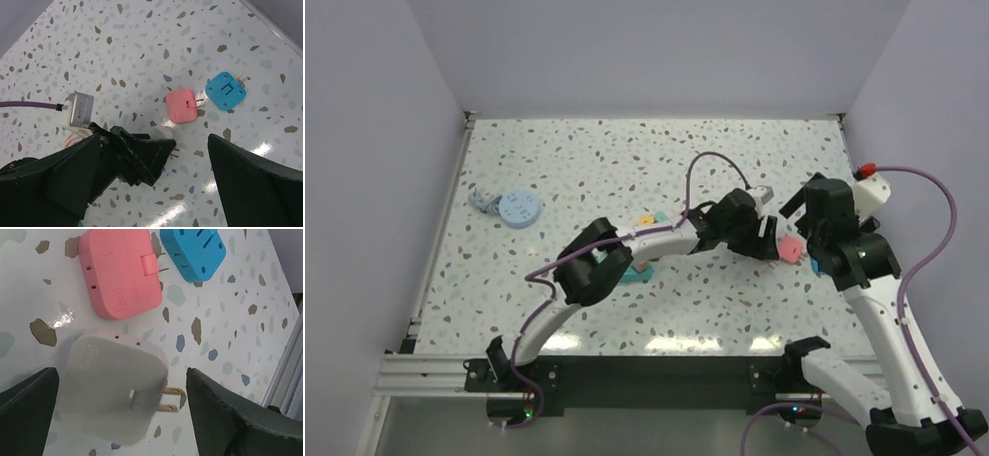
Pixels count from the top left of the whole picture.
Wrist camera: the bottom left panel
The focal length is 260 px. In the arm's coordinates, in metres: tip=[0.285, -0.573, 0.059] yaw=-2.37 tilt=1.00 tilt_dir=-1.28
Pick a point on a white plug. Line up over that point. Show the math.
White plug: at (117, 392)
Where the gripper would land: (120, 373)
Offset right in the picture ≈ -0.003 m
Offset up in the picture ≈ -0.009 m
Picture right, in the arm's axes = (cos(yaw), sin(yaw)) = (cos(-2.37), sin(-2.37)) = (-0.717, -0.697)
Picture up, in the arm's axes = (-sin(yaw), cos(yaw)) = (0.697, -0.717)
Move = offset right × picture right + offset up × picture up = -0.003 × (-0.717, -0.697) + (-0.009) × (0.697, -0.717) = (-0.004, 0.009) m
New position = tip + move = (0.285, -0.573) + (-0.004, 0.009) = (0.281, -0.564) m
Length of the move = √((-0.004)² + 0.009²) = 0.010 m
Lined up before the move (within 0.02 m)? 0.010 < 0.02, so yes
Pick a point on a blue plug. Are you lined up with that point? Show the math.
Blue plug: at (192, 245)
Where the gripper would land: (120, 373)
Offset right in the picture ≈ 0.089 m
Offset up in the picture ≈ 0.096 m
Picture right, in the arm's axes = (cos(yaw), sin(yaw)) = (cos(-2.37), sin(-2.37)) = (-0.717, -0.697)
Picture up, in the arm's axes = (-sin(yaw), cos(yaw)) = (0.697, -0.717)
Move = offset right × picture right + offset up × picture up = 0.089 × (-0.717, -0.697) + 0.096 × (0.697, -0.717) = (0.003, -0.131) m
New position = tip + move = (0.285, -0.573) + (0.003, -0.131) = (0.288, -0.704) m
Length of the move = √(0.003² + (-0.131)²) = 0.131 m
Lined up (within 0.02 m)? 0.131 ≥ 0.02, so no
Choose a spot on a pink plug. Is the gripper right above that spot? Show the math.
Pink plug: at (120, 268)
Where the gripper would land: (120, 373)
Offset right in the picture ≈ 0.017 m
Offset up in the picture ≈ 0.066 m
Picture right, in the arm's axes = (cos(yaw), sin(yaw)) = (cos(-2.37), sin(-2.37)) = (-0.717, -0.697)
Picture up, in the arm's axes = (-sin(yaw), cos(yaw)) = (0.697, -0.717)
Move = offset right × picture right + offset up × picture up = 0.017 × (-0.717, -0.697) + 0.066 × (0.697, -0.717) = (0.034, -0.059) m
New position = tip + move = (0.285, -0.573) + (0.034, -0.059) = (0.319, -0.632) m
Length of the move = √(0.034² + (-0.059)²) = 0.068 m
Lined up (within 0.02 m)? 0.068 ≥ 0.02, so no
